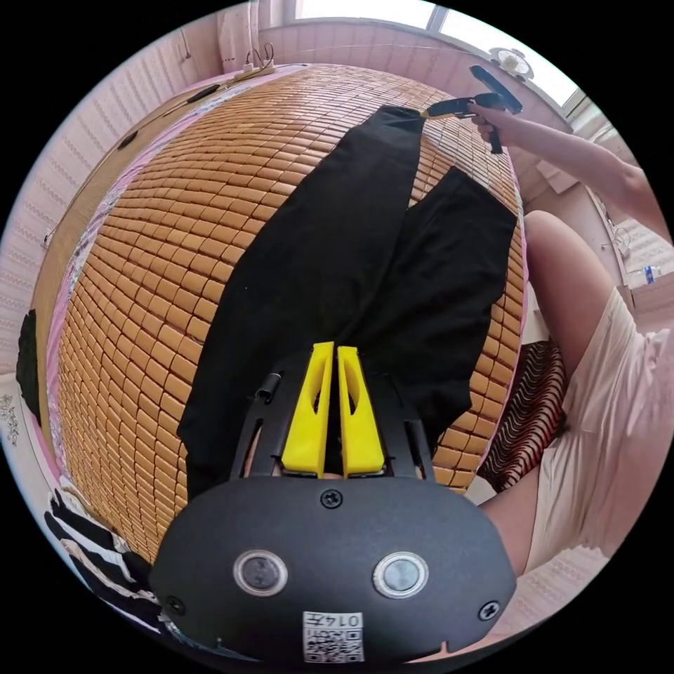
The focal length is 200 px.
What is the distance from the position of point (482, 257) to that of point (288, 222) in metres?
0.293

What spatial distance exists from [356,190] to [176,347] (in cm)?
33.7

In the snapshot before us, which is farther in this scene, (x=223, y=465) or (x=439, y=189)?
(x=439, y=189)

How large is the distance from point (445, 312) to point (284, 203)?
27.0cm

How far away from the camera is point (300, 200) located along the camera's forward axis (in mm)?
240

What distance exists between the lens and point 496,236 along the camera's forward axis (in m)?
0.251

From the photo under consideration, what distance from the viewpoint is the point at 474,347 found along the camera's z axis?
225mm

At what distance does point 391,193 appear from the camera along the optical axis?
246 mm

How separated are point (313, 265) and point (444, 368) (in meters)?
0.202

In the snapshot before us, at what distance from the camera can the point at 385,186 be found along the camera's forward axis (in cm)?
24.8

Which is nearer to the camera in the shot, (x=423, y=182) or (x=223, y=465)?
(x=223, y=465)

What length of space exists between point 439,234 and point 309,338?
23.5 centimetres

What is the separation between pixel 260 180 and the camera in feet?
0.802

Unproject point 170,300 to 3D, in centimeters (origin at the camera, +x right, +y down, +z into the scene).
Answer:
(-24.0, -6.1, 21.7)

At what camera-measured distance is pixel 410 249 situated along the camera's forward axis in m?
0.234

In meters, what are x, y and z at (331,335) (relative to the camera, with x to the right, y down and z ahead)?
(-0.008, -0.008, 0.217)

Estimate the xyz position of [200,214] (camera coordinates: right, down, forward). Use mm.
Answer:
(-225, -209, 233)

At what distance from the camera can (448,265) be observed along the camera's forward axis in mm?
234

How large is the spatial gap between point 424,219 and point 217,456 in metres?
0.429

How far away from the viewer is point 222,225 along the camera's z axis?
0.774 feet
